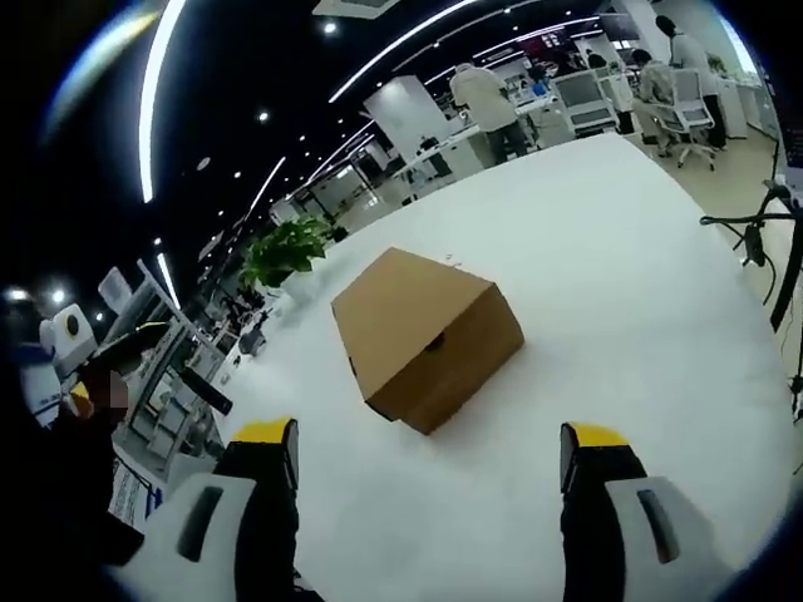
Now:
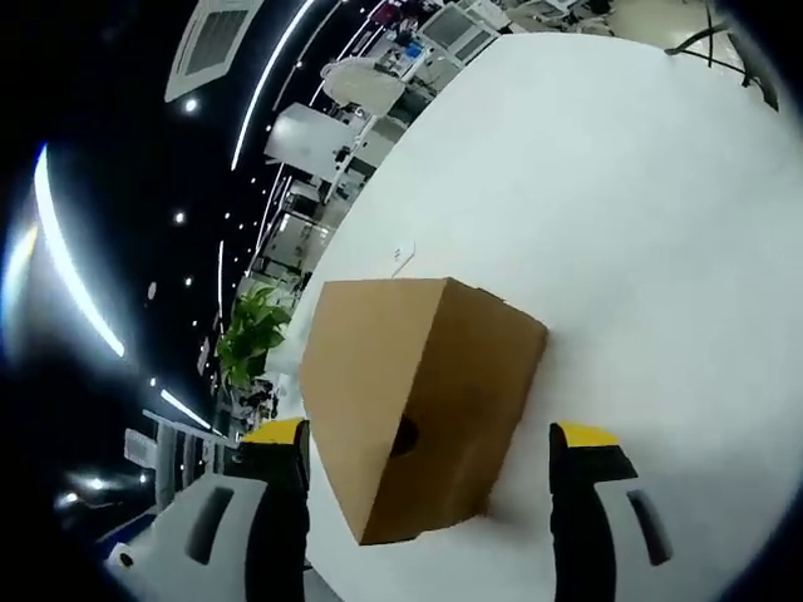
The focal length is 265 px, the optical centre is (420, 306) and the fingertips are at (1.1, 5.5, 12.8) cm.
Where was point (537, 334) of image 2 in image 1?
[518, 339]
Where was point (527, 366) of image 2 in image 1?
[505, 353]
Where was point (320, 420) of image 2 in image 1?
[351, 331]
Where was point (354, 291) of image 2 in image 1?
[416, 263]
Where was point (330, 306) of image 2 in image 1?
[389, 265]
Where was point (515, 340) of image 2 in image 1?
[506, 333]
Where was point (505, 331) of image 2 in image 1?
[504, 325]
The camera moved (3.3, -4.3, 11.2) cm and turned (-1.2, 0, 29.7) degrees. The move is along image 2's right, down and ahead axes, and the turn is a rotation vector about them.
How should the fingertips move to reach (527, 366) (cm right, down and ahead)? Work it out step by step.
Same point in image 1: (505, 353)
Lens distortion: too large to triangulate
Depth ≈ 15.0 cm
Right of the camera ≈ 6.6 cm
Down from the camera ≈ 3.7 cm
Offset = (right, down, depth) − fingertips = (6.6, 3.7, 15.0) − (1.1, 5.5, 12.8) = (5.5, -1.8, 2.2) cm
Is that point where the fingertips would close? no
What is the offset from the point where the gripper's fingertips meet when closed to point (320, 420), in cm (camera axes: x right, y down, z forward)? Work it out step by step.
Same point in image 1: (351, 331)
Lens distortion: too large to triangulate
Depth ≈ 20.4 cm
Right of the camera ≈ -8.7 cm
Down from the camera ≈ 10.0 cm
Offset = (right, down, depth) − fingertips = (-8.7, 10.0, 20.4) − (1.1, 5.5, 12.8) = (-9.8, 4.5, 7.6) cm
Is that point where the fingertips would close? no
